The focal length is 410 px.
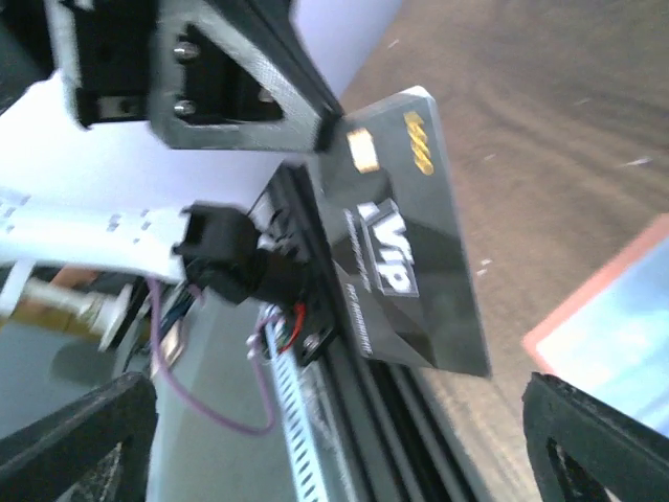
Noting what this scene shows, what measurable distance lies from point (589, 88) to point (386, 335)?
253 mm

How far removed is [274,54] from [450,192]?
0.245ft

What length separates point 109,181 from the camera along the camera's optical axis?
2.144 feet

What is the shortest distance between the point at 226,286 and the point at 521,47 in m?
0.346

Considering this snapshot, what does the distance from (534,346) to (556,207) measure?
93 mm

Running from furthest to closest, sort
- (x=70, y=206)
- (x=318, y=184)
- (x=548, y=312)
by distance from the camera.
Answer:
(x=70, y=206)
(x=548, y=312)
(x=318, y=184)

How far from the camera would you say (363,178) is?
128 millimetres

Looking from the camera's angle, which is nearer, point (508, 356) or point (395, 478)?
point (508, 356)

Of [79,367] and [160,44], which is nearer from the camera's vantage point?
[160,44]

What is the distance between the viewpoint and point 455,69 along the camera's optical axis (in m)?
0.412

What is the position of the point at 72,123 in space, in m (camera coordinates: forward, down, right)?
(0.590, -0.186, -0.383)

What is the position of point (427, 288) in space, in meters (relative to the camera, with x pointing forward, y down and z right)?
(0.124, 0.011, 0.028)

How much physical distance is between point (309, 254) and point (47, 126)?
433 millimetres

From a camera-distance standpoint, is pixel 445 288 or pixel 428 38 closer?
pixel 445 288

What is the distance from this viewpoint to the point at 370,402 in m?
0.341

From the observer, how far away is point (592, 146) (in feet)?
0.864

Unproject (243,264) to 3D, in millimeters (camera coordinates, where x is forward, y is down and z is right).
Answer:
(399, 13, -89)

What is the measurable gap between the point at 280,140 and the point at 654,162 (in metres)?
0.220

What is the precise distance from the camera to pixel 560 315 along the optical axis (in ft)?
0.776

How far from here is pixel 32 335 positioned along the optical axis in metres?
2.974

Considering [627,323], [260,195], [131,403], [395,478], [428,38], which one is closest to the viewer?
[131,403]

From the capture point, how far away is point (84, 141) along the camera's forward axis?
60.8cm

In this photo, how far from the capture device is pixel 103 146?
0.621m
